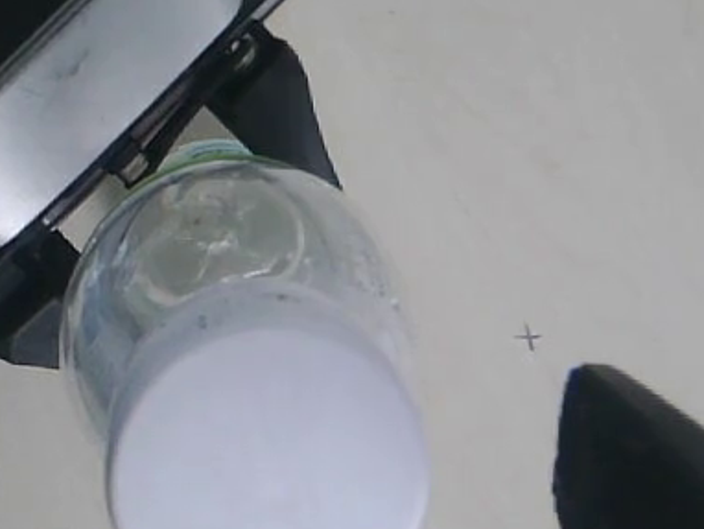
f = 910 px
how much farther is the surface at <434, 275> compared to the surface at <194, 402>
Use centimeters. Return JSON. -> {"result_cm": 23.6}
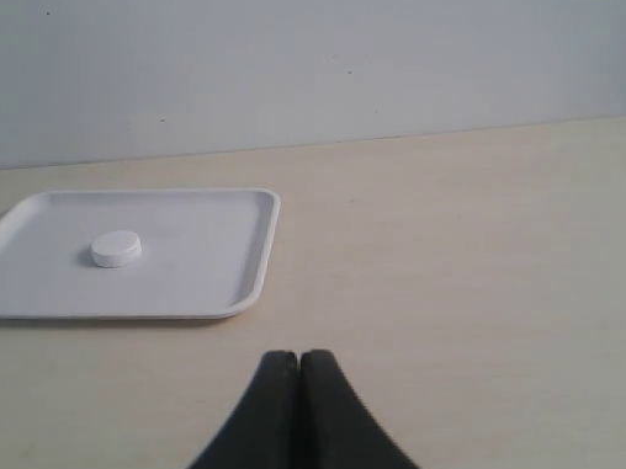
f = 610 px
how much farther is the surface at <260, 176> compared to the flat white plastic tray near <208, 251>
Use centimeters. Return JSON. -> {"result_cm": 12.0}
